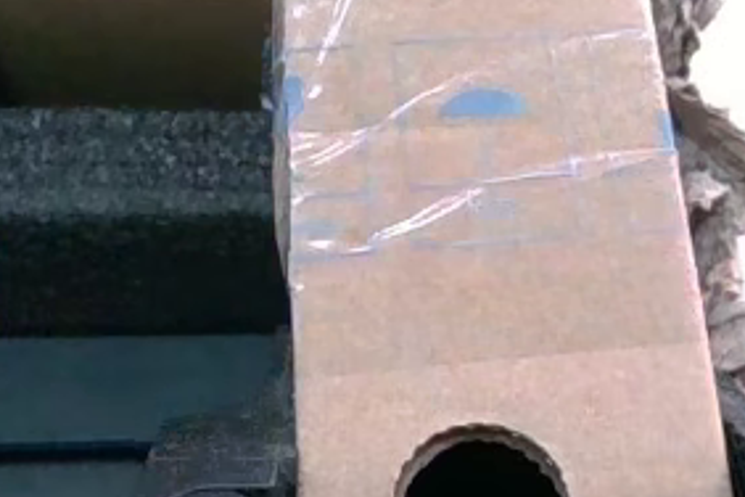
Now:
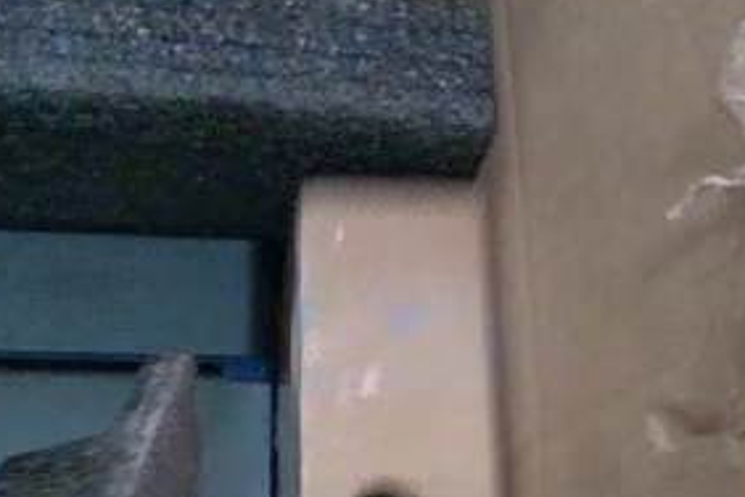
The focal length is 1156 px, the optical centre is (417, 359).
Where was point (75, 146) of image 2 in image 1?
[117, 260]
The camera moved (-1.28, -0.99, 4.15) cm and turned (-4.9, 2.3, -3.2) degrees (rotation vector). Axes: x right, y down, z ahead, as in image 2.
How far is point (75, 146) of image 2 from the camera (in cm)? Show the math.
Same point in image 1: (117, 260)
Lens distortion: small
Without the rotation = (117, 260) rotated by (4.9, -2.3, 3.2) degrees = (72, 139)
Parallax in y = 139 - 146 = -7 px, too small to triangulate
Estimated depth ≈ 32.0 cm
